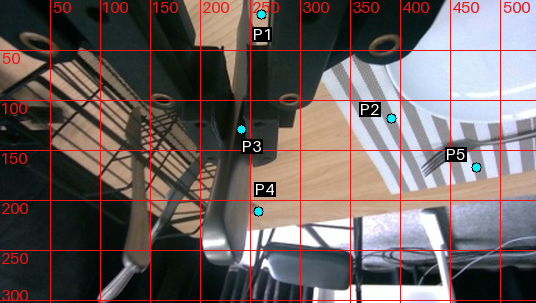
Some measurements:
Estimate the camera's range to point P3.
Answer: 89 millimetres.
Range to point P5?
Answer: 336 millimetres.
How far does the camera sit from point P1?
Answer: 251 millimetres.
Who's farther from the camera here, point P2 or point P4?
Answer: Point P4.
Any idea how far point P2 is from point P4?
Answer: 310 millimetres.
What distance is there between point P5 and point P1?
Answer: 313 millimetres.
